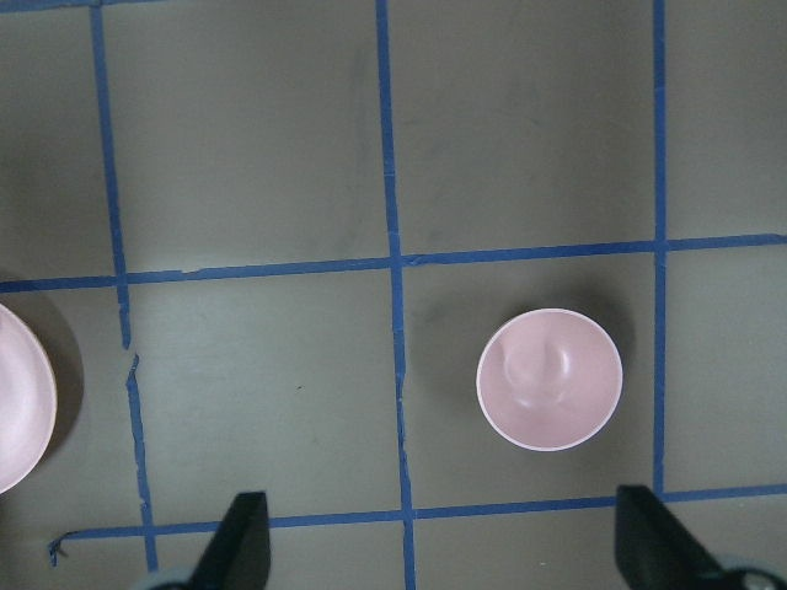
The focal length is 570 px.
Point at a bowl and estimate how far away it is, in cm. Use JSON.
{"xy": [550, 369], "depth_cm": 52.3}
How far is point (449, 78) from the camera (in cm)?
48.9
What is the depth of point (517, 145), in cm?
49.8
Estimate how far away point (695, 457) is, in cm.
54.3
